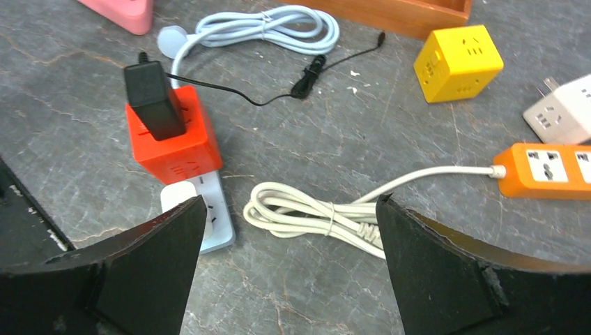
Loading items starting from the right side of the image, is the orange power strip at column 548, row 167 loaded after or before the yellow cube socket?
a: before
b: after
a
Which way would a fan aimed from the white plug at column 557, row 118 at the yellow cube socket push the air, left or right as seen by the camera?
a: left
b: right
a
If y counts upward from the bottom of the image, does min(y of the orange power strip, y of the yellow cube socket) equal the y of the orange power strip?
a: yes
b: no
a
